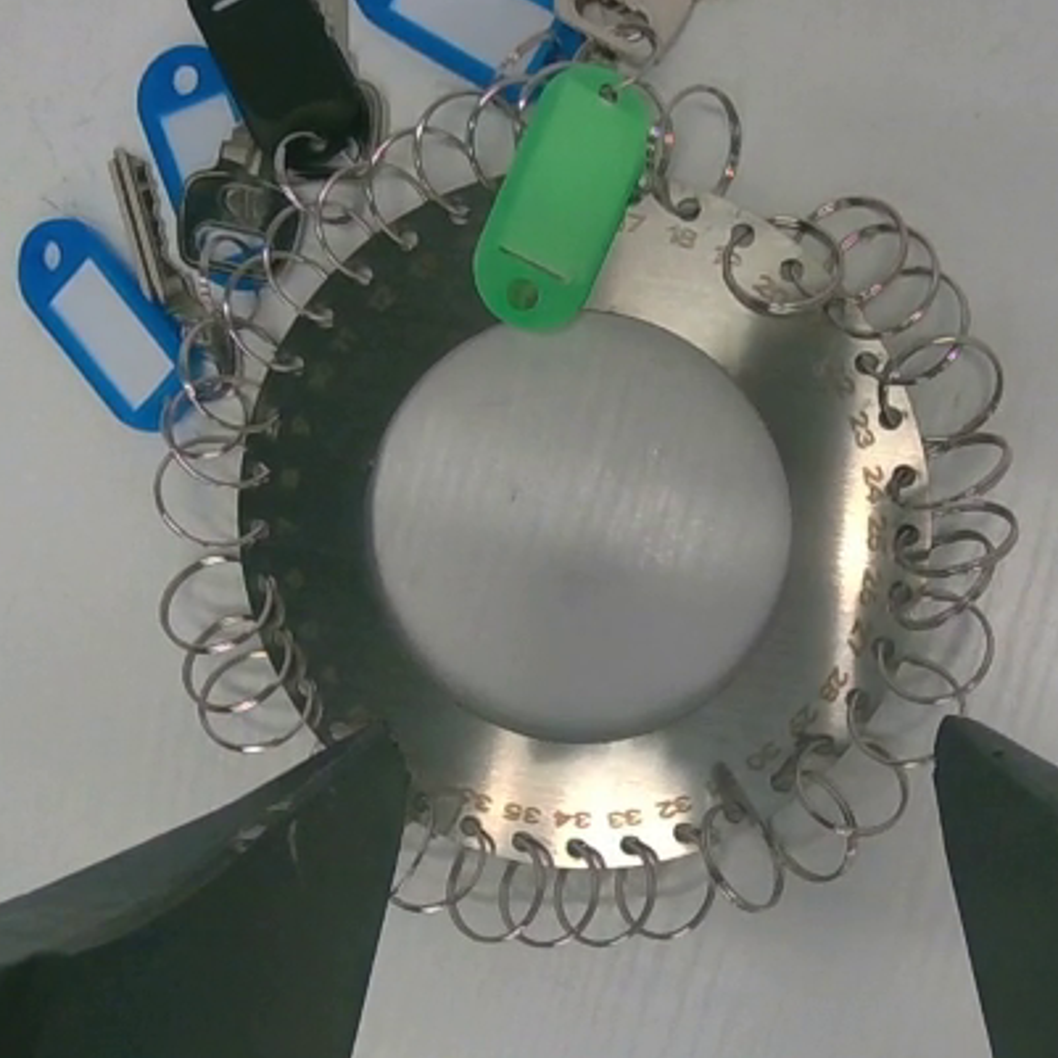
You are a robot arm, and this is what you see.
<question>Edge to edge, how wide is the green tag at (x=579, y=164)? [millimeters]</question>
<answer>22 mm.</answer>
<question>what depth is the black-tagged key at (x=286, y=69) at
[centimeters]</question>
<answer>19.8 cm.</answer>
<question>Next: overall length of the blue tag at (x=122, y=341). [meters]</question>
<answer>0.045 m.</answer>
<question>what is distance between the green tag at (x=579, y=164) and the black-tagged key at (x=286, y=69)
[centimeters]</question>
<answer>6.4 cm.</answer>
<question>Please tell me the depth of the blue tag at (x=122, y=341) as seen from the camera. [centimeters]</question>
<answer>21.0 cm.</answer>
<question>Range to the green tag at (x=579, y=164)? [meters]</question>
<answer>0.186 m.</answer>
